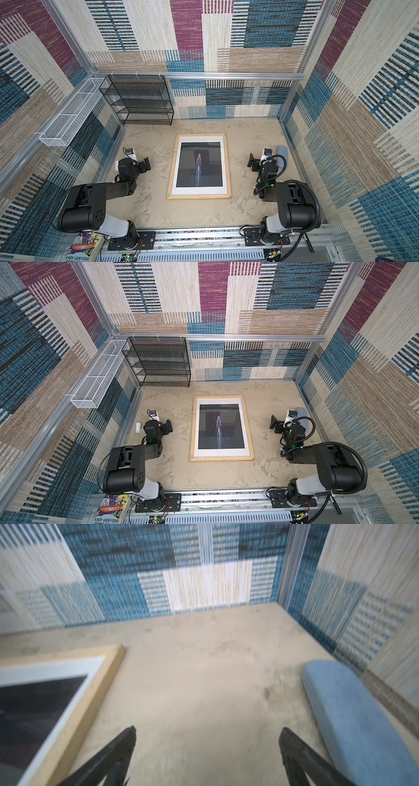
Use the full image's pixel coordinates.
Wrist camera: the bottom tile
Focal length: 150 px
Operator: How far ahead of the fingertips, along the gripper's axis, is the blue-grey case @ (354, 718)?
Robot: ~0.046 m
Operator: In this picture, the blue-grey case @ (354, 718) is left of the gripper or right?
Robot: right
